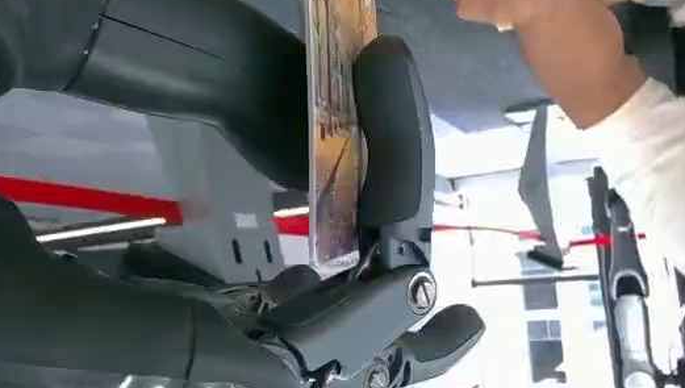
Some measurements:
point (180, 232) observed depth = 1.11 m
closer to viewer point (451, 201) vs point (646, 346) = point (646, 346)
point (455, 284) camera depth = 5.43 m
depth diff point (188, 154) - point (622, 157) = 0.43 m
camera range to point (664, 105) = 0.65 m
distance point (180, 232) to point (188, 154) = 0.15 m
